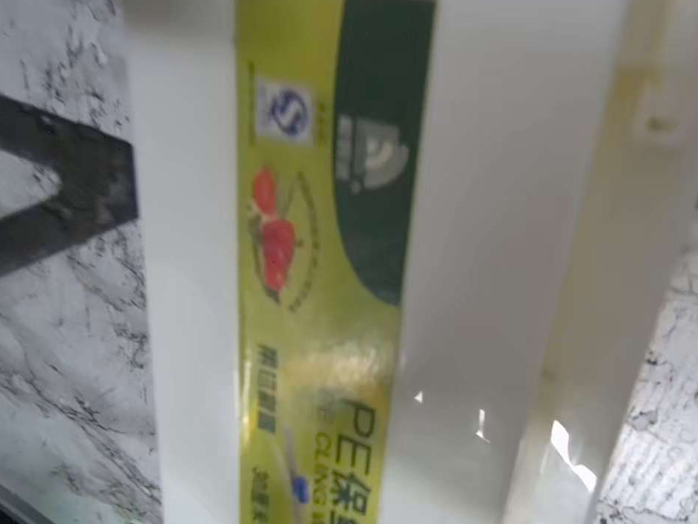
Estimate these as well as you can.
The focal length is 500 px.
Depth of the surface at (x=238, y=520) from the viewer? Approximately 114 millimetres.
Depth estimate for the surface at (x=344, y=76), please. Approximately 77 millimetres.
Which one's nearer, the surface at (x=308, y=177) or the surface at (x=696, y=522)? The surface at (x=308, y=177).
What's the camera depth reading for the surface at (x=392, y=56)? Approximately 72 millimetres.
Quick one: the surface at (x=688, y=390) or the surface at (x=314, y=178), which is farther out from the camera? The surface at (x=688, y=390).
